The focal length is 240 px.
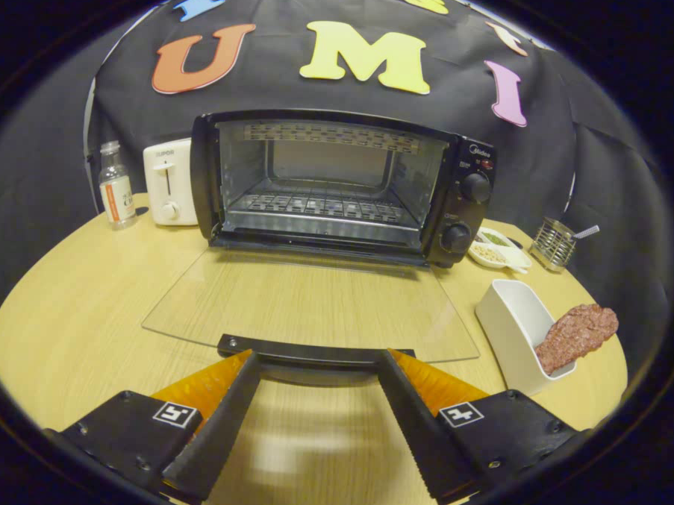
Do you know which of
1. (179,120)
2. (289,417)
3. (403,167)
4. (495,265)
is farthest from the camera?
(179,120)

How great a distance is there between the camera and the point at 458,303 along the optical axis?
25.6cm

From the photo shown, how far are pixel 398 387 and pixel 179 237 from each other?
363 millimetres

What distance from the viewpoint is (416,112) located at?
1.694 ft

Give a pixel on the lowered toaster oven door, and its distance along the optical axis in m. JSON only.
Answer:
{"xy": [307, 303], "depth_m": 0.226}

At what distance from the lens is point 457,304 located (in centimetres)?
25.3

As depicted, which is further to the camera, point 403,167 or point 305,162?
point 305,162

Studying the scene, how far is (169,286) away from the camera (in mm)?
211

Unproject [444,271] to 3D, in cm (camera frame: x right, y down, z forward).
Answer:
(15.5, 2.9, 32.0)

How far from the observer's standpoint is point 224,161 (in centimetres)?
24.7

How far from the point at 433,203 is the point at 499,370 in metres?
0.222

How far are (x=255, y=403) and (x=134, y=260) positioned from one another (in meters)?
0.270

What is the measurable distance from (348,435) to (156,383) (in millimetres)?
143

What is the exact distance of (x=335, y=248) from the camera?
0.291 meters

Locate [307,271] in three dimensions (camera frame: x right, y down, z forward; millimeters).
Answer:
(-35, 25, 279)

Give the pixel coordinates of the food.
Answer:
[576, 336]

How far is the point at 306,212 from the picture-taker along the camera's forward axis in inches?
11.91

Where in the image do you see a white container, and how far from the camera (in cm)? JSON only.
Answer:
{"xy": [513, 318], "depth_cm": 16.4}

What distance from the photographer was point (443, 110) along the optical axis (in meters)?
0.509
